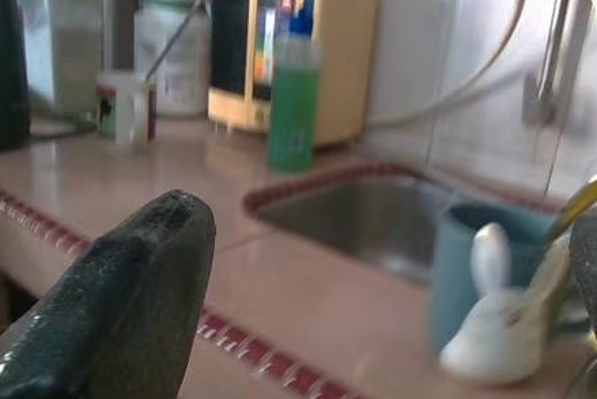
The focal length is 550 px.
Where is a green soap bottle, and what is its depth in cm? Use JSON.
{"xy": [297, 56], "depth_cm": 67.3}
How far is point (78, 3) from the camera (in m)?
0.850
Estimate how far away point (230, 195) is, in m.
0.600
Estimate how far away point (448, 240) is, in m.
0.312
